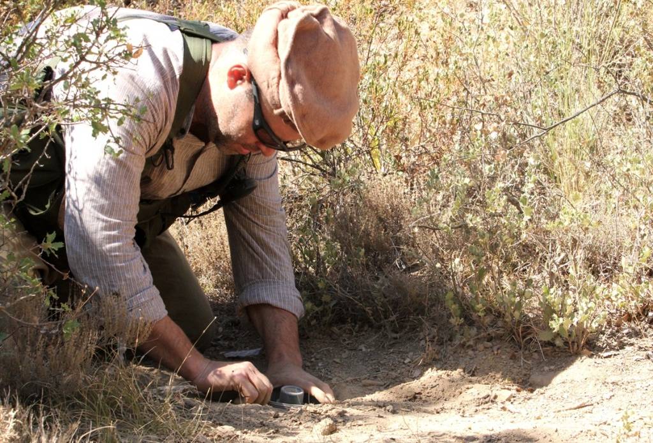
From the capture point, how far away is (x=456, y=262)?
3.48 m

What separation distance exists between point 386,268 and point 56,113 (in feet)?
6.49

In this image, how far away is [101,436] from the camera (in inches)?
91.9

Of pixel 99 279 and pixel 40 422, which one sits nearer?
pixel 40 422

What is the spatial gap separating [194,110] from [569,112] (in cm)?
223

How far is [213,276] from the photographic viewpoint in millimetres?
4402

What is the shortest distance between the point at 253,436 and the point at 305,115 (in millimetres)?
1069

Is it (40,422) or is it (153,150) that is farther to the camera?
(153,150)

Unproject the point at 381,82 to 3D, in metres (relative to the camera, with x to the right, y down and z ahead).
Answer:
(0.33, -0.83, 4.74)

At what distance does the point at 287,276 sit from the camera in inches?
141

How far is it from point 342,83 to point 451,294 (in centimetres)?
114

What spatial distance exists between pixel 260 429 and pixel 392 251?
59.0 inches

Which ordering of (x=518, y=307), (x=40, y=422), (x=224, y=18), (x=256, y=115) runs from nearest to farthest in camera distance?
1. (x=40, y=422)
2. (x=256, y=115)
3. (x=518, y=307)
4. (x=224, y=18)

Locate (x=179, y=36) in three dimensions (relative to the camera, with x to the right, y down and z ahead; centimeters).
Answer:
(-53, -66, 287)

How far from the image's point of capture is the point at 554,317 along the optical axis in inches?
126

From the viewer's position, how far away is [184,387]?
2.78m

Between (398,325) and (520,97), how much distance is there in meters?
1.59

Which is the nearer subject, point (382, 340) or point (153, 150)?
point (153, 150)

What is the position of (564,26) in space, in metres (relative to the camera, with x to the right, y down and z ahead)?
(1.35, -1.11, 4.52)

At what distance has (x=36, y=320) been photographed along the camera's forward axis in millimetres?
2559

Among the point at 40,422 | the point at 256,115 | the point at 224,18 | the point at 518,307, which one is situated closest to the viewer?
the point at 40,422

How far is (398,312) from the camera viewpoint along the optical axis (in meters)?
3.72

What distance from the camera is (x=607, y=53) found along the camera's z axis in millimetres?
4570
